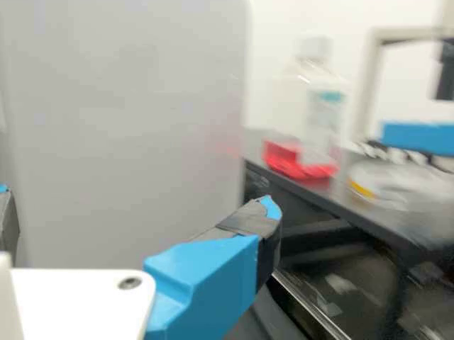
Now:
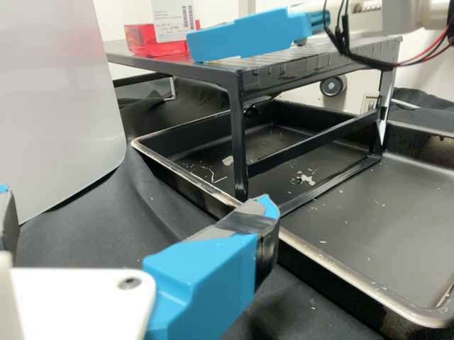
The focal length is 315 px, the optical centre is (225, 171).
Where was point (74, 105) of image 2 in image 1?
[208, 206]
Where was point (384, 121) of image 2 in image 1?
out of view
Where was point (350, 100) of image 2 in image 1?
out of view
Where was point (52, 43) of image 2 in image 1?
[209, 154]
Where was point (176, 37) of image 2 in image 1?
[316, 163]
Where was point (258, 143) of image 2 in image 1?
[364, 266]
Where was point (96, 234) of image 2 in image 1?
out of view
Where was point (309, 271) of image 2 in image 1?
out of view
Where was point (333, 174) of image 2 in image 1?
out of view
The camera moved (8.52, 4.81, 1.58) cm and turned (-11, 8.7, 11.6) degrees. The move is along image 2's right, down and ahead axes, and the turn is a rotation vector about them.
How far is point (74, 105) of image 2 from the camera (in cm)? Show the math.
Same point in image 1: (208, 206)
Lens distortion: small
Corrected for the turn = (208, 206) rotated by (11, -8.7, -11.6) degrees = (161, 153)
Parallax in x = 161 − 74 = 87 px
Pixels from centre = 161 − 225 = -64 px
Depth = (focal length × move right − pixels from centre × move ahead) / parallax = (315 × 8.52 − (-64) × 1.58) / 87 = (2683.8 − (-101.12)) / 87 = 2784.92 / 87 = 32.0 cm
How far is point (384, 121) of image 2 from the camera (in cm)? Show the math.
Same point in image 1: out of view, so can't triangulate
Depth by eye ≈ 36.3 cm
